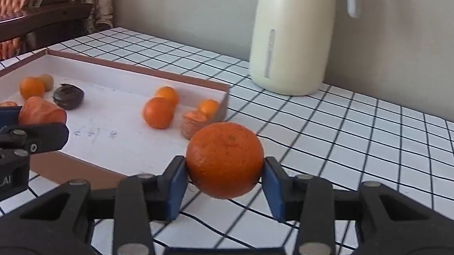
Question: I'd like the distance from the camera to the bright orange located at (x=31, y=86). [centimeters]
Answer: Roughly 38.6 cm.

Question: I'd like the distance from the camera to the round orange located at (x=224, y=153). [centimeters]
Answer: Roughly 13.7 cm.

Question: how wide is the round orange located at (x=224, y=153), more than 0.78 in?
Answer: Yes

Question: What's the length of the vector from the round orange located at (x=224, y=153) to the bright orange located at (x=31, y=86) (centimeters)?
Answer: It comes to 37.8 cm.

